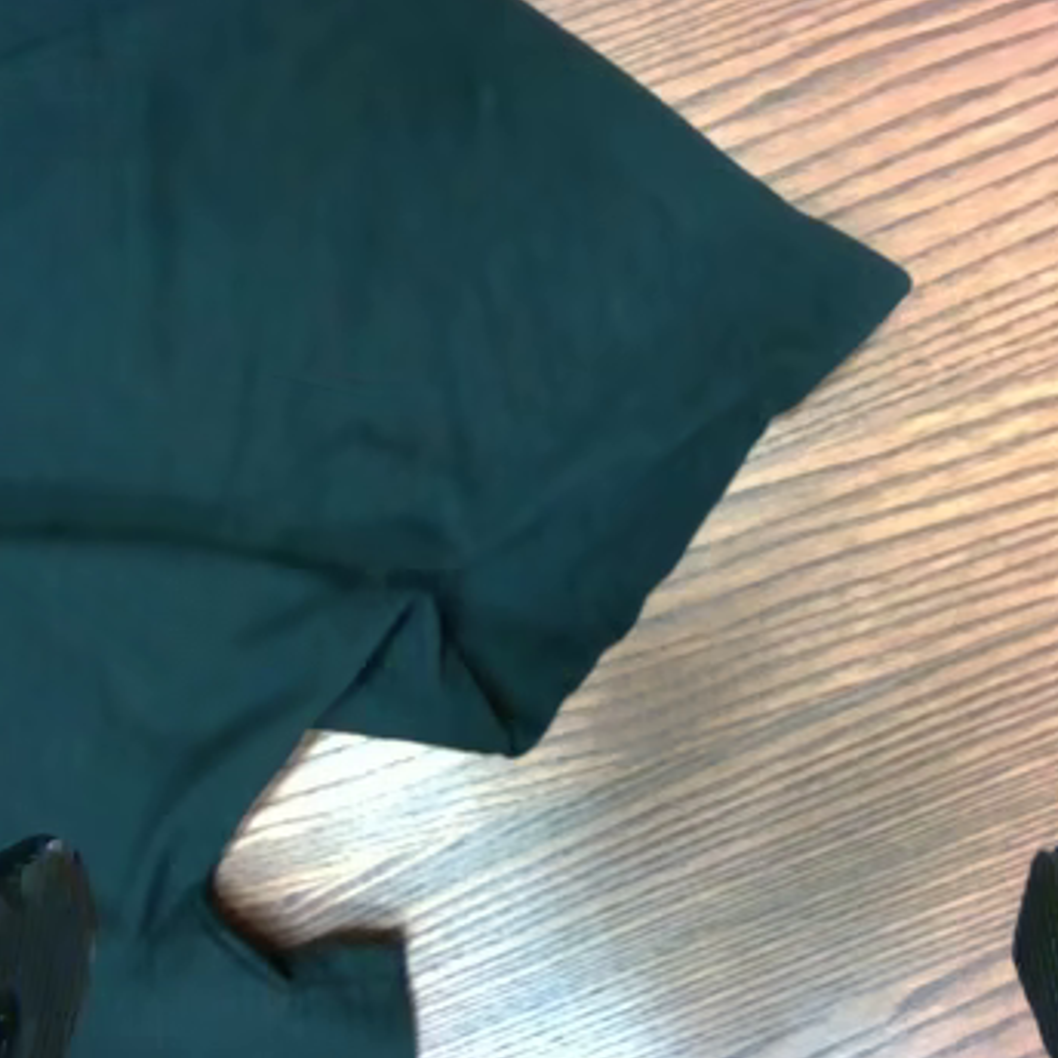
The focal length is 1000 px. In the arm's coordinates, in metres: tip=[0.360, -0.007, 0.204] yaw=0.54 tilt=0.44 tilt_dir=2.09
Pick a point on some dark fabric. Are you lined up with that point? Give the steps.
Dark fabric: at (204, 336)
Going straight down, the gripper lands at: (553, 647)
Offset right in the picture ~ -0.109 m
Offset up in the picture ~ 0.096 m
Picture right, in the arm's axes = (cos(yaw), sin(yaw)) = (cos(0.54), sin(0.54)) = (0.858, 0.514)
Picture up, in the arm's axes = (-sin(yaw), cos(yaw)) = (-0.514, 0.858)
Move = offset right * picture right + offset up * picture up = -0.109 * (0.858, 0.514) + 0.096 * (-0.514, 0.858) = (-0.143, 0.026) m
Target = tip + move = (0.360, -0.007) + (-0.143, 0.026) = (0.217, 0.019) m
Length of the move = sqrt((-0.143)**2 + 0.026**2) = 0.145 m
Lined up (within 0.02 m)? 0.145 >= 0.02, so no
